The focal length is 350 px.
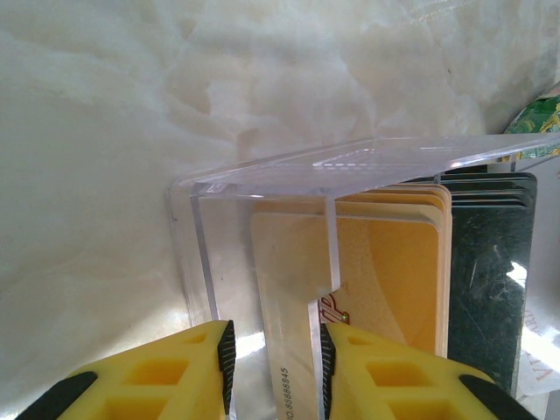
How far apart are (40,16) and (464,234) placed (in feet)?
0.378

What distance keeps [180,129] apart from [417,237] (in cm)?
6.9

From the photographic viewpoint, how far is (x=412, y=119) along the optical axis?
0.541ft

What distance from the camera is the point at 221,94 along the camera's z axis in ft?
0.337

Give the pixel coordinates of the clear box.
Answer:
(262, 180)

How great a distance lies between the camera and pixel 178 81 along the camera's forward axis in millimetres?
94

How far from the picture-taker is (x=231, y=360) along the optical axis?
93mm

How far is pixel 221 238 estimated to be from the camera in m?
0.110

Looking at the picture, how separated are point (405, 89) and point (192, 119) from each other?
4.23 inches

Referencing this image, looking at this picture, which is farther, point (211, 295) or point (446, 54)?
point (446, 54)

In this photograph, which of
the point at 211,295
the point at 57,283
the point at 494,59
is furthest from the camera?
the point at 494,59

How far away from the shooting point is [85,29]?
7.9cm

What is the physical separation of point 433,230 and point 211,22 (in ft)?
0.269

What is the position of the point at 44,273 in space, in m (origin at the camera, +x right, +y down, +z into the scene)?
(-0.055, 0.015, 0.082)

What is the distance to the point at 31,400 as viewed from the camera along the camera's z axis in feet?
0.276

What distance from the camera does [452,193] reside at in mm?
97

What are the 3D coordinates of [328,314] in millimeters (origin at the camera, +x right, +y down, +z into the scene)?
(17, 32, 110)

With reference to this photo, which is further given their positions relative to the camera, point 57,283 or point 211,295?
point 211,295
